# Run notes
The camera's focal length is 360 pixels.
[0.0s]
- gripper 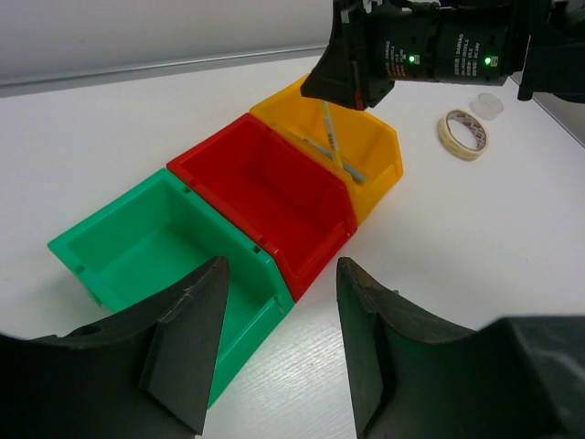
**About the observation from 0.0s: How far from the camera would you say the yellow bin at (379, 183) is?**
~16.9 inches.

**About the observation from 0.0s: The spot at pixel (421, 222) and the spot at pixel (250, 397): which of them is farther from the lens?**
The spot at pixel (421, 222).

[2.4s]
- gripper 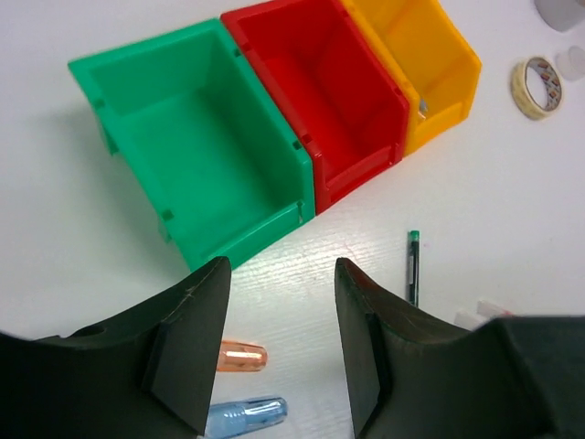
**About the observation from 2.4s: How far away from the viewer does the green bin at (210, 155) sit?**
~13.1 inches.

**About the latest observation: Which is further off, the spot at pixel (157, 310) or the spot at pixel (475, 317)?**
The spot at pixel (475, 317).

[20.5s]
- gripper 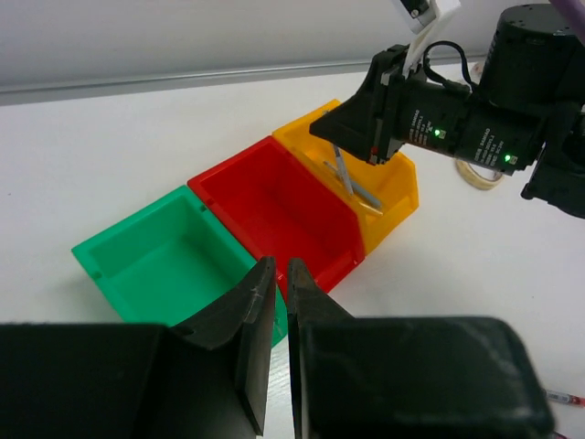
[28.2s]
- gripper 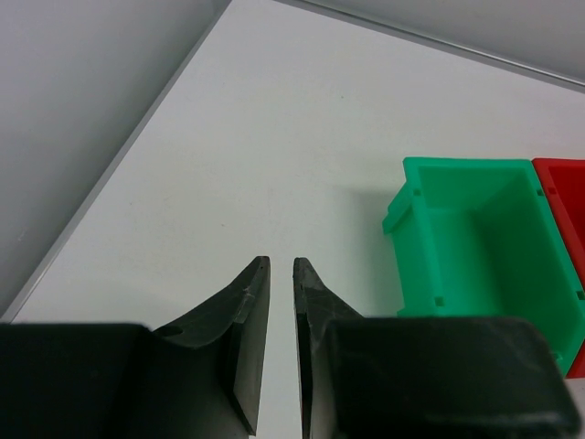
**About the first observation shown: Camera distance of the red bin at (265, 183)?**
~17.5 inches.

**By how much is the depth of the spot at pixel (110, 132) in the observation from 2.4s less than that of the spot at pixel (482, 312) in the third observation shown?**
8.5 inches.

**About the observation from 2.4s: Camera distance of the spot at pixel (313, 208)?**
~12.5 inches.

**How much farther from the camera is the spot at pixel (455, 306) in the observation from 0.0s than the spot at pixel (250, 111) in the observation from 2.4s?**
4.8 inches.

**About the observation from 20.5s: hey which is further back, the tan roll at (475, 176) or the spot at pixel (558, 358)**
The tan roll at (475, 176).

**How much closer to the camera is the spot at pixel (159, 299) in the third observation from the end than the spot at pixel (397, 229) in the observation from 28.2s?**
9.2 inches.

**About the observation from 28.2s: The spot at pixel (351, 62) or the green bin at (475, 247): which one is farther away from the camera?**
The spot at pixel (351, 62).

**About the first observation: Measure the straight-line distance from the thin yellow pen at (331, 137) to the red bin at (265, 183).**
~3.9 inches.

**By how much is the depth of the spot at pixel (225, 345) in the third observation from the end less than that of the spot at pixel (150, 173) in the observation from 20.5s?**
6.1 inches.

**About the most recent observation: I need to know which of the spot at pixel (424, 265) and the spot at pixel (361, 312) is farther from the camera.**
The spot at pixel (361, 312).

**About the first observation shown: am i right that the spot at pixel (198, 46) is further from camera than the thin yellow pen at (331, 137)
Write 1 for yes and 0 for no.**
1

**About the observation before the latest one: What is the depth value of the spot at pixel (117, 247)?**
~13.3 inches.

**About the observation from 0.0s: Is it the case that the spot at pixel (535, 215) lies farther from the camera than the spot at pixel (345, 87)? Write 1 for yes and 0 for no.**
1

